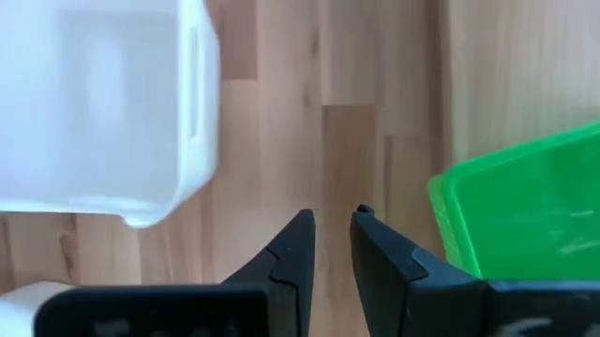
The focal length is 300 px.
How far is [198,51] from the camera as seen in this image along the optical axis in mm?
206

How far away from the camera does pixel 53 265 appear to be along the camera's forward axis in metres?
0.21

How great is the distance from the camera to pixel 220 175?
0.702 ft

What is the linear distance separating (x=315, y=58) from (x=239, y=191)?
0.11 meters

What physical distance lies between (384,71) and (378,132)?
43 mm

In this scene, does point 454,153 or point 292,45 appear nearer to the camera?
point 454,153

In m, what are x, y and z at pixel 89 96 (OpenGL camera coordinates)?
(-0.150, 0.051, -0.209)

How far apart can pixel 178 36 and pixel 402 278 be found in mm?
215

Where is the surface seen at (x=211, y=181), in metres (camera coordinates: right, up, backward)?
(-0.066, -0.008, -0.214)

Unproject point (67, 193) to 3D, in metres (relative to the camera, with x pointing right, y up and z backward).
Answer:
(-0.167, -0.016, -0.211)

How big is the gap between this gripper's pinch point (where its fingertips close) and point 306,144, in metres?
0.11

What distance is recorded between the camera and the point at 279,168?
0.705ft

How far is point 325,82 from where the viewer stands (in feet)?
0.70

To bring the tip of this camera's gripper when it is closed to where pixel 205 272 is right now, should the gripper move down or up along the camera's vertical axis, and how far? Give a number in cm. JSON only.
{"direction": "down", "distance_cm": 5.5}

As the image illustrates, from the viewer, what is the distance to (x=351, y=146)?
216 mm

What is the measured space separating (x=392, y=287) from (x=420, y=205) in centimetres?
16.4

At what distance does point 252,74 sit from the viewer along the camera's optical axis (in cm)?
21.2

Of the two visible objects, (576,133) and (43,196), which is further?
(43,196)

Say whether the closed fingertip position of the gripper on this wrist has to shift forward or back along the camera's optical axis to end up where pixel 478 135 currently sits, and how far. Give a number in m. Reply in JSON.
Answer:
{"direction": "forward", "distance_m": 0.068}

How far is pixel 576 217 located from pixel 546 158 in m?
0.04

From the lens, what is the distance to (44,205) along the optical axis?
21.1cm

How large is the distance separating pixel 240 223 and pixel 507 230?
0.611ft

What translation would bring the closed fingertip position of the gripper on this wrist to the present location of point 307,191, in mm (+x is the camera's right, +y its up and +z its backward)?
(-9, 3, -107)

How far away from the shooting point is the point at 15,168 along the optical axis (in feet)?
0.69
